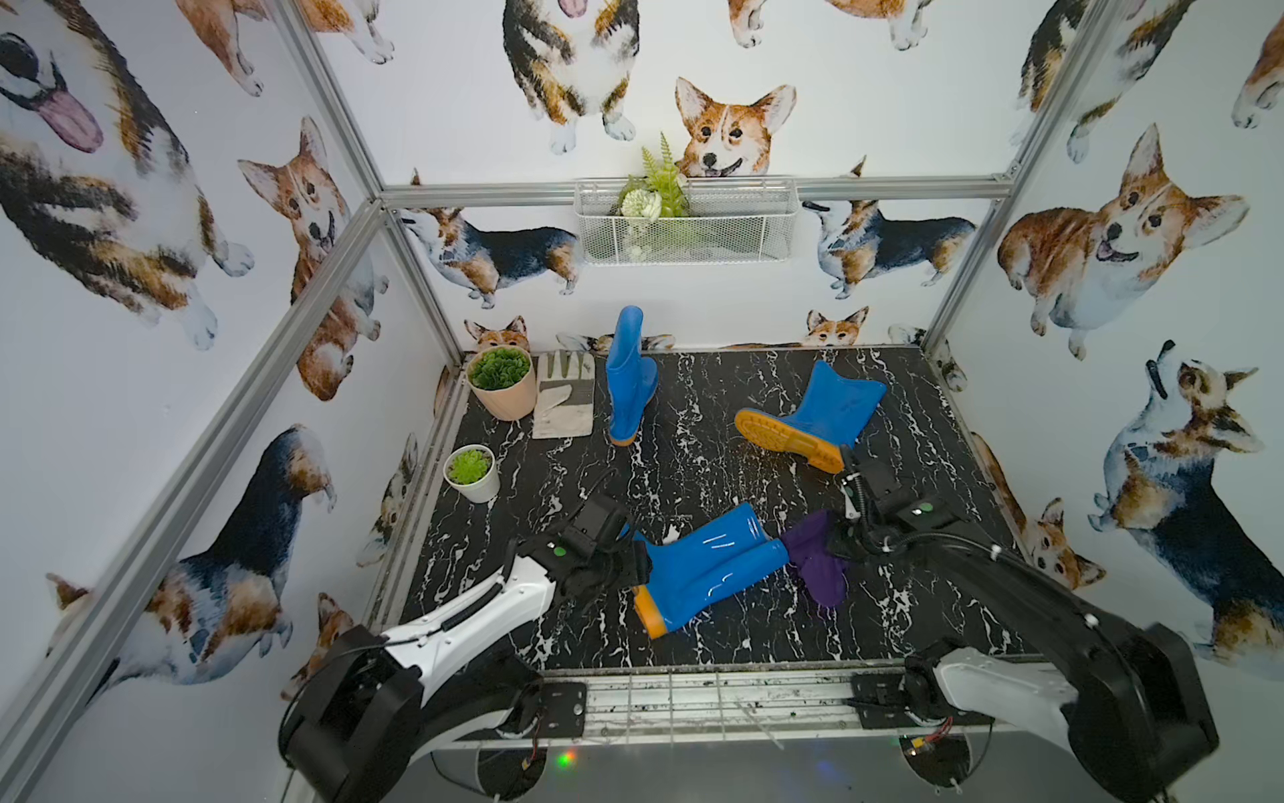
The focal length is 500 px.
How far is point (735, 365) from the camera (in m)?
1.225
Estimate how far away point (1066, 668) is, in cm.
46.2
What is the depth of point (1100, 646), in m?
0.430
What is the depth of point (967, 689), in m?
0.608
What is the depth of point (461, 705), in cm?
54.6
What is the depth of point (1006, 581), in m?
0.517
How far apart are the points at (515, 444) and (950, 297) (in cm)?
103.5
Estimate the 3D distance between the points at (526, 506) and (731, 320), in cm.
63.8
